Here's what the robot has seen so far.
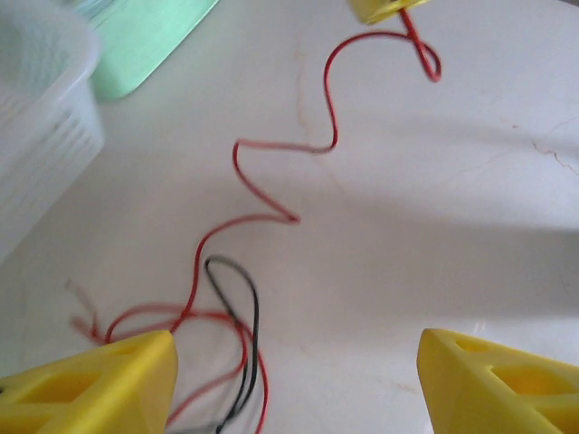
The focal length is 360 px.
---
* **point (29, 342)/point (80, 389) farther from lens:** point (29, 342)
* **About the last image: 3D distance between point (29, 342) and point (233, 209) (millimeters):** 175
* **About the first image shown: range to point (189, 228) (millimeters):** 285
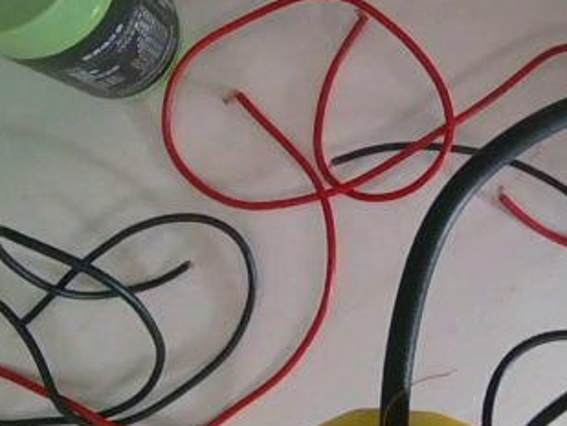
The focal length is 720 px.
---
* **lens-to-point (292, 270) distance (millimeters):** 281
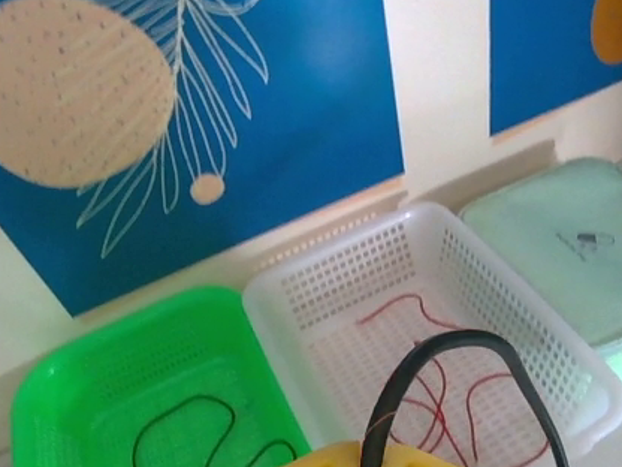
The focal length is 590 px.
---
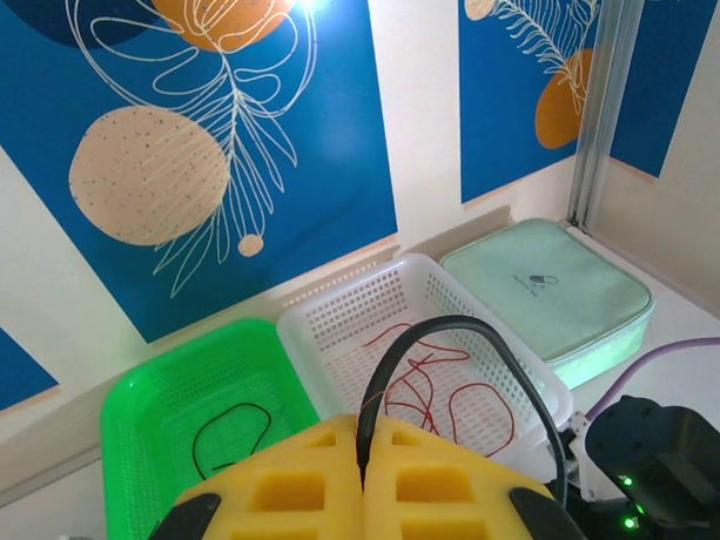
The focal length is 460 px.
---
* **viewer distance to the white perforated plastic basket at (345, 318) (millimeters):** 740
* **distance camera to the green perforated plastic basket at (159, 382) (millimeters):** 675
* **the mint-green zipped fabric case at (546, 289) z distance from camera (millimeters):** 668
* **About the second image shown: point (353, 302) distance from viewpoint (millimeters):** 279
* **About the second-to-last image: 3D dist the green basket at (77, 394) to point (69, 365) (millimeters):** 38
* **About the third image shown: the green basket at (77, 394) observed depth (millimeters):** 678
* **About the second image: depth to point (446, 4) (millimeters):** 275
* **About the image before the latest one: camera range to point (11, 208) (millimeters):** 564
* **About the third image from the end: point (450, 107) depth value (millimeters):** 265
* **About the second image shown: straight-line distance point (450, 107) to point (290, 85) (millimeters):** 62
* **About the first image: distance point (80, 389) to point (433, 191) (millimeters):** 285
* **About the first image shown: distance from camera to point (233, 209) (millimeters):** 291
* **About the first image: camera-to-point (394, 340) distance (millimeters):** 257
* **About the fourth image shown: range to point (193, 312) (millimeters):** 665
